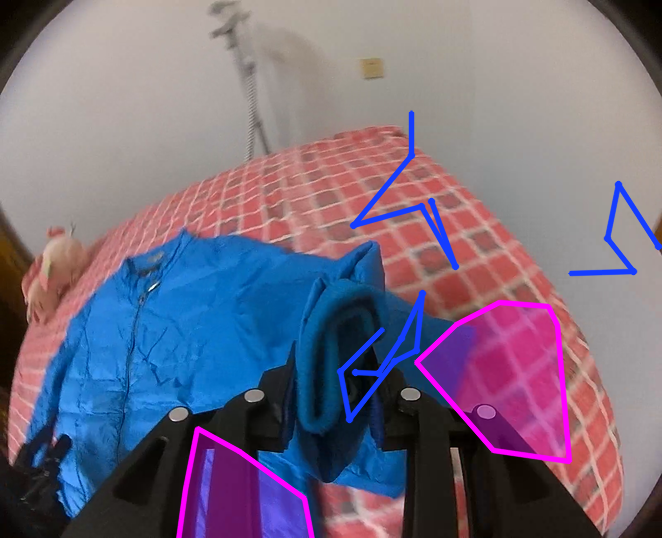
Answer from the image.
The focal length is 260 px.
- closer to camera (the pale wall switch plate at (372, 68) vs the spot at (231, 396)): the spot at (231, 396)
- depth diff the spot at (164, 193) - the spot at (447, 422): 0.86m
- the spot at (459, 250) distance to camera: 0.31m
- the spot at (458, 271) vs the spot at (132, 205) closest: the spot at (458, 271)
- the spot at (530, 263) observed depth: 0.27m
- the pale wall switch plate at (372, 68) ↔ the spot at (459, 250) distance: 0.90m
